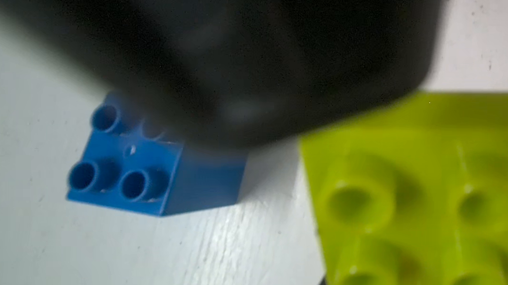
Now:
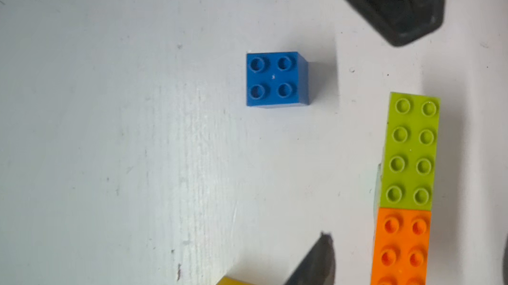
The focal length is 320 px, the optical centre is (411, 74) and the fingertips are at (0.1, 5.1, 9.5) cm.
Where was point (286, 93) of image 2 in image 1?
[142, 189]
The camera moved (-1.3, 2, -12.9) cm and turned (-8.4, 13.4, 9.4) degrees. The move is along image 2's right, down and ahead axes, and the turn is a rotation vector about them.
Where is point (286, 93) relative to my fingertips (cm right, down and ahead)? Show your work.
Same point in image 1: (142, 189)
Lens distortion: small
With the camera's turn undone = (142, 189) rotated by (8.4, -13.4, -9.4) degrees = (30, 217)
Shift in x = 30 - 286 = -256 px
Pixels from centre = 30 - 411 = -381 px
Depth = (focal length * move right - pixels from centre * move ahead) / shift = (320 * (-1.3) - (-381) * (-12.9)) / (-256) = (-416 - 4914.9) / (-256) = -5330.9 / (-256) = 20.8 cm
Right of the camera = (x - centre x) * depth / focal length = (286 - 411) * 20.8 / 320 = -8.1 cm
Down from the camera = (y - centre y) * depth / focal length = (93 - 74) * 20.8 / 320 = 1.2 cm
Offset = (right, down, depth) - fingertips = (-8.1, 1.2, 20.8) - (0.1, 5.1, 9.5) = (-8.2, -3.9, 11.3) cm
Between the fingers? no
